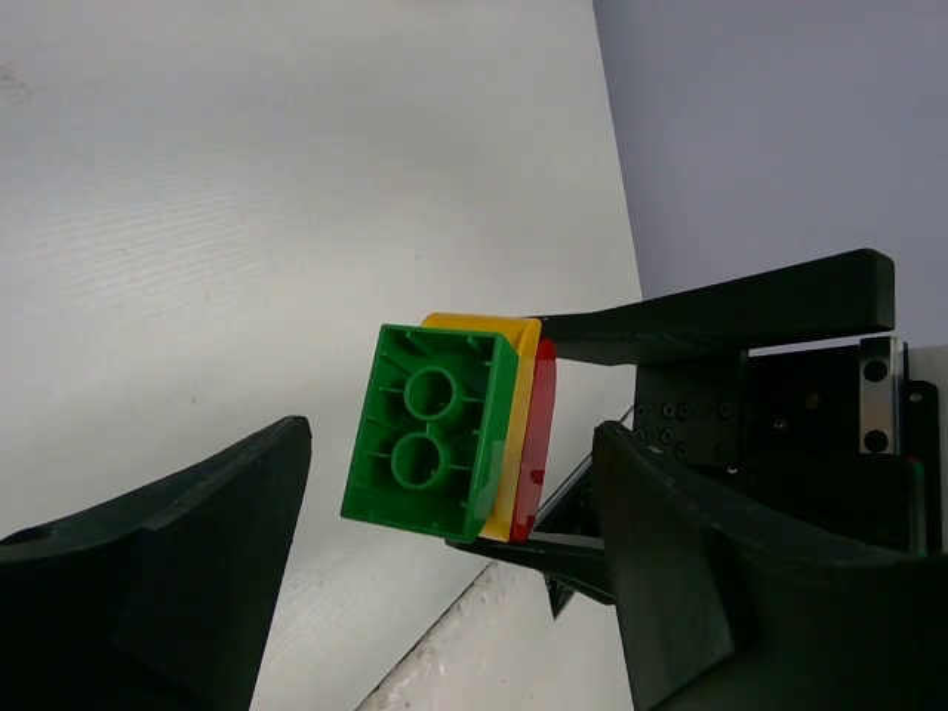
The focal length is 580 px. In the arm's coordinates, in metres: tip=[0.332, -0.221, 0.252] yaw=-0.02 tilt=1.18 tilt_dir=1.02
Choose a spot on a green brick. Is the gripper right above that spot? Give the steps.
Green brick: at (439, 399)
Where the gripper would land: (447, 430)
Error right in the image ~ -0.008 m
Error up in the image ~ 0.008 m
Image right, in the arm's axes = (cos(yaw), sin(yaw)) = (cos(-0.02), sin(-0.02)) = (1.000, -0.020)
Image up, in the arm's axes = (-sin(yaw), cos(yaw)) = (0.020, 1.000)
Move = error right * image right + error up * image up = -0.008 * (1.000, -0.020) + 0.008 * (0.020, 1.000) = (-0.008, 0.008) m
Target = tip + move = (0.332, -0.221) + (-0.008, 0.008) = (0.324, -0.213) m
Length of the move = sqrt((-0.008)**2 + 0.008**2) = 0.011 m
Lined up (within 0.02 m)? 0.011 < 0.02, so yes
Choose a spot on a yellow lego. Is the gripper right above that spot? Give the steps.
Yellow lego: at (522, 332)
Where the gripper would land: (447, 430)
Error right in the image ~ 0.016 m
Error up in the image ~ 0.025 m
Image right, in the arm's axes = (cos(yaw), sin(yaw)) = (cos(-0.02), sin(-0.02)) = (1.000, -0.020)
Image up, in the arm's axes = (-sin(yaw), cos(yaw)) = (0.020, 1.000)
Move = error right * image right + error up * image up = 0.016 * (1.000, -0.020) + 0.025 * (0.020, 1.000) = (0.017, 0.025) m
Target = tip + move = (0.332, -0.221) + (0.017, 0.025) = (0.349, -0.196) m
Length of the move = sqrt(0.017**2 + 0.025**2) = 0.030 m
Lined up (within 0.02 m)? 0.030 >= 0.02, so no
